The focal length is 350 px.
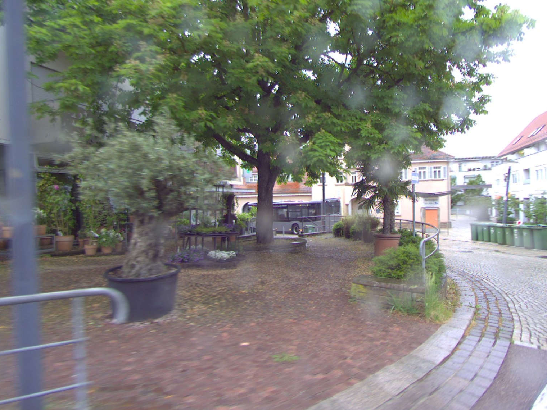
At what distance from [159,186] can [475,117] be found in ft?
24.0

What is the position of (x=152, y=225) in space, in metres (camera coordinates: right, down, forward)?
(-1.57, 0.25, 4.79)

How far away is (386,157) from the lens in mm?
6376

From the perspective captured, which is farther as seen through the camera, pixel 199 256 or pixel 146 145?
pixel 199 256

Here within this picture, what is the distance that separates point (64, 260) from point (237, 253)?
3320 mm

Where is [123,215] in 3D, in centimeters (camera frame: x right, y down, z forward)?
(-455, 32, 1129)

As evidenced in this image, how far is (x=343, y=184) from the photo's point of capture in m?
39.8

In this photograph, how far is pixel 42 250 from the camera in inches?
319

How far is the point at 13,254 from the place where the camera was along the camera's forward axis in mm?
7382

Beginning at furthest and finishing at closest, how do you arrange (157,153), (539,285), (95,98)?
(95,98) > (539,285) > (157,153)

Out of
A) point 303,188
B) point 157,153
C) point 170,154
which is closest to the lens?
point 157,153

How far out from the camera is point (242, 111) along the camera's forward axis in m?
7.41

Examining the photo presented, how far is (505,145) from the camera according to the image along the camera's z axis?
49911 millimetres

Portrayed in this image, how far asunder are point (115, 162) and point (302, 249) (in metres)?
6.71

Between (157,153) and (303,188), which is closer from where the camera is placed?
(157,153)

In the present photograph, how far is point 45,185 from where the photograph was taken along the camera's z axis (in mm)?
10337

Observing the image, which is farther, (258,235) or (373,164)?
(258,235)

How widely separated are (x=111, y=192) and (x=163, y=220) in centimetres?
76

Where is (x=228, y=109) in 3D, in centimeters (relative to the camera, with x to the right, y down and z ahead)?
(-90, -185, 725)

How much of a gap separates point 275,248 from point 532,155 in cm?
3780

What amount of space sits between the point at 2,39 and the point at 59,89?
17.4 feet

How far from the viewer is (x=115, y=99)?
8.42 m

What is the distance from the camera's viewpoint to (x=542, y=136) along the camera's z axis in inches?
1399
